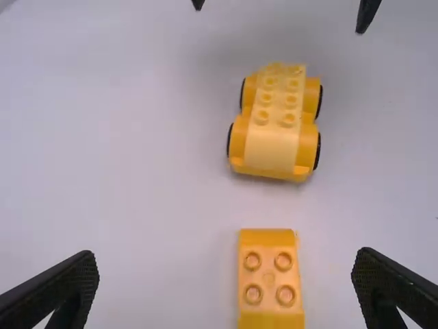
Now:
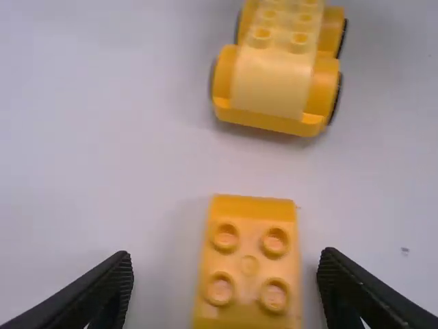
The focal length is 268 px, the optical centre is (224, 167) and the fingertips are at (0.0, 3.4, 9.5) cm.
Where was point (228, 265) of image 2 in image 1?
[256, 278]
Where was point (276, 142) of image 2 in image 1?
[276, 184]
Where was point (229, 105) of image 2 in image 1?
[242, 163]
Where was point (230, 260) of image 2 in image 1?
[256, 275]
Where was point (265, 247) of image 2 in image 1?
[277, 264]
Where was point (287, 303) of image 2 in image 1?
[294, 299]
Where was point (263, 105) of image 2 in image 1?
[267, 164]
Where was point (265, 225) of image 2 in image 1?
[276, 250]
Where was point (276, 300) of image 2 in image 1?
[287, 297]
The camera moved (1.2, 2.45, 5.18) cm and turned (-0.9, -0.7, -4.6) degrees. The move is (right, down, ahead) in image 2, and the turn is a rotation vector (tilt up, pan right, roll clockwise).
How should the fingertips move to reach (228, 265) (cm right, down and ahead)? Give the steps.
In image 1: (256, 278)
Lens distortion: small
With the camera's turn undone = (256, 278) rotated by (0.9, 0.7, 4.6) degrees = (250, 276)
Disparity in x = 250 - 228 = 22 px
Pixels from centre = 250 - 224 = 26 px
Depth = (focal length × move right - pixels from centre × move ahead) / disparity = (268 × 1.2 - 26 × 5.18) / 22 = (321.6 - 134.68) / 22 = 186.92 / 22 = 8.5 cm
Right of the camera = (x - centre x) × depth / focal length = (228 - 224) × 8.5 / 268 = 0.1 cm
Down from the camera = (y - centre y) × depth / focal length = (265 - 167) × 8.5 / 268 = 3.1 cm
Offset = (right, down, depth) - fingertips = (0.1, 3.1, 8.5) - (0.0, 3.4, 9.5) = (0.1, -0.3, -1.0) cm
If I closed now, would that point be between the fingertips? yes
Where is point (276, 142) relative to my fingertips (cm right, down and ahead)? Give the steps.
In image 1: (276, 184)
Lens distortion: small
With the camera's turn undone = (276, 184) rotated by (0.9, 0.7, 4.6) degrees = (278, 184)
Disparity in y = 184 - 142 = 42 px
Pixels from centre = 184 - 167 = 17 px
Depth = (focal length × move down - pixels from centre × move ahead) / disparity = (268 × 2.45 - 17 × 5.18) / 42 = (656.6 - 88.06) / 42 = 568.54 / 42 = 13.5 cm
Right of the camera = (x - centre x) × depth / focal length = (276 - 224) × 13.5 / 268 = 2.6 cm
Down from the camera = (y - centre y) × depth / focal length = (142 - 167) × 13.5 / 268 = -1.3 cm
Offset = (right, down, depth) - fingertips = (2.6, -1.3, 13.5) - (0.0, 3.4, 9.5) = (2.6, -4.7, 4.0) cm
If I closed now, would that point be between the fingertips? no
